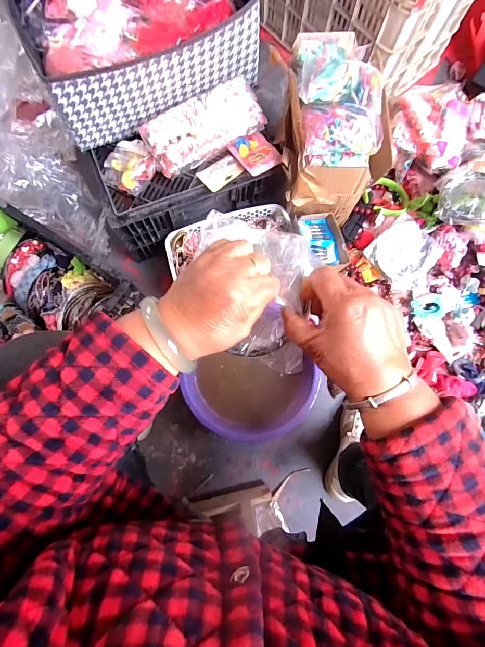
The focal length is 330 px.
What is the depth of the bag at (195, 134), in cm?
64.7
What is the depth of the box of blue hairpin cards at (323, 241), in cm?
74.2
